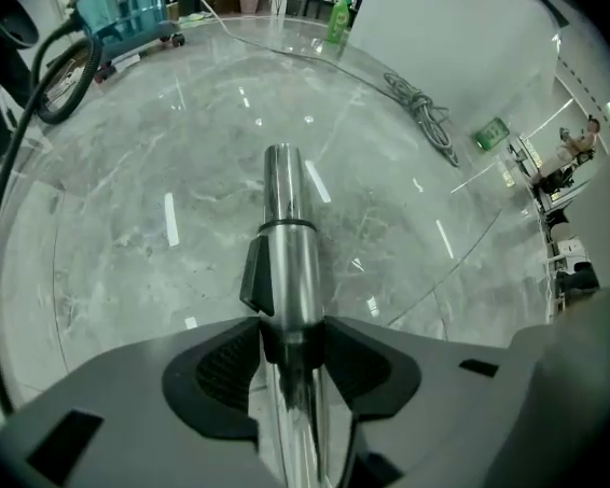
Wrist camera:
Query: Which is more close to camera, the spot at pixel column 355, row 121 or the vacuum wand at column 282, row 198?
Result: vacuum wand at column 282, row 198
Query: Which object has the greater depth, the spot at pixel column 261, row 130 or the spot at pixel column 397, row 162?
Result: spot at pixel column 397, row 162
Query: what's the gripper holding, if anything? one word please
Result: tube
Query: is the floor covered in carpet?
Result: no, it isn't
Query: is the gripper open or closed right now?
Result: it's closed around something.
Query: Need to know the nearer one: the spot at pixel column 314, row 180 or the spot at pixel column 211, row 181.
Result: spot at pixel column 211, row 181
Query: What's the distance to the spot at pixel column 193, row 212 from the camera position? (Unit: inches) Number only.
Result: 4.9
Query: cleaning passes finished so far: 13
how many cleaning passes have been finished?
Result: 13 passes
